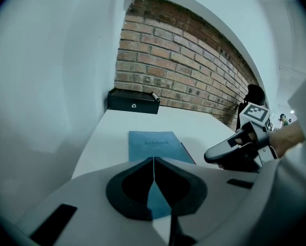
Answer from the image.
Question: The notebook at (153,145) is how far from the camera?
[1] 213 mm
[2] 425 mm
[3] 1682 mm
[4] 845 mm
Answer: [1]

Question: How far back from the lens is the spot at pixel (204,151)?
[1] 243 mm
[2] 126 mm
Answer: [1]

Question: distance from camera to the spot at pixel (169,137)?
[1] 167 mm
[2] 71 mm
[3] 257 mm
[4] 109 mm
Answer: [3]

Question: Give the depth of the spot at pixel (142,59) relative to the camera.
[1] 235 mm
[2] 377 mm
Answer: [2]

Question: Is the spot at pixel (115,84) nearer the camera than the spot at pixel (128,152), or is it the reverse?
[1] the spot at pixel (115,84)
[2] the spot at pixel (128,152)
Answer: [2]

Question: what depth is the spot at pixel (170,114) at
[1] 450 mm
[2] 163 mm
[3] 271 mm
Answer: [1]

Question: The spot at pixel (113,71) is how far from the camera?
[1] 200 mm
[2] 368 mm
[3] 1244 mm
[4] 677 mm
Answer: [2]

